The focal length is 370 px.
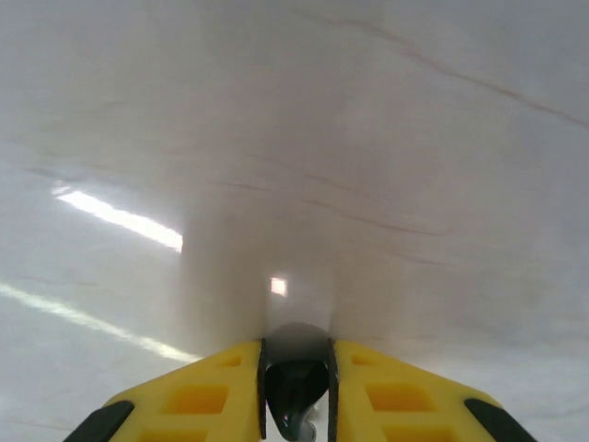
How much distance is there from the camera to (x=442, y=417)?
5.7 centimetres

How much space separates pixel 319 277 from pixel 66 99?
6.0 centimetres

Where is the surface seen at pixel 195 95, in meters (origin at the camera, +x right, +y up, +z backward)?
(-0.017, 0.022, -0.064)

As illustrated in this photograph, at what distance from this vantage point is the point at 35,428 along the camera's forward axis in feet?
0.341

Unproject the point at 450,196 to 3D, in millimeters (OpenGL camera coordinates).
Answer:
(31, 5, -74)

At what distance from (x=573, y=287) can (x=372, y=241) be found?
5.0cm

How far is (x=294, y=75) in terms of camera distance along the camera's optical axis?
6.3 centimetres

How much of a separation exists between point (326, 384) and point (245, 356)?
0.083 feet

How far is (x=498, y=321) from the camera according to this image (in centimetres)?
8.9

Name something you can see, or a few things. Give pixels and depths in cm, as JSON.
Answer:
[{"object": "small black earbud", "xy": [297, 397], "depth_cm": 8.9}, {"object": "pale table", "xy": [370, 137], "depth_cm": 6.8}]

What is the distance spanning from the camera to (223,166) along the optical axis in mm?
70

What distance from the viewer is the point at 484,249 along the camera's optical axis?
80 mm

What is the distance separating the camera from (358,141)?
69mm

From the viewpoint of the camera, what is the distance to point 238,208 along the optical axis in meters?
0.074

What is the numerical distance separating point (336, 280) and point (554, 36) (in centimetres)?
6.0

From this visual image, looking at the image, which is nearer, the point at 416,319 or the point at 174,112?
the point at 174,112

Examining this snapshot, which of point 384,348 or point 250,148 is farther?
point 384,348
